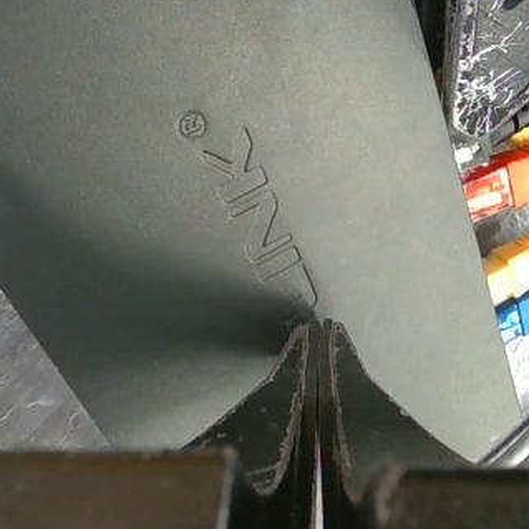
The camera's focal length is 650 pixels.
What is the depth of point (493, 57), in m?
0.138
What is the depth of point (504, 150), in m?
0.170
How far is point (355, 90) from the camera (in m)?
0.137
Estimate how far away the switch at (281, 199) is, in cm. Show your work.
True size ~ 9.9 cm
Edges: (11, 300), (448, 138)
Apparent size = sqrt((448 - 11)**2 + (300 - 138)**2) = 466 px
Distance from the camera = focal length * true size / apparent size = 650 * 9.9 / 466 = 13.8 cm
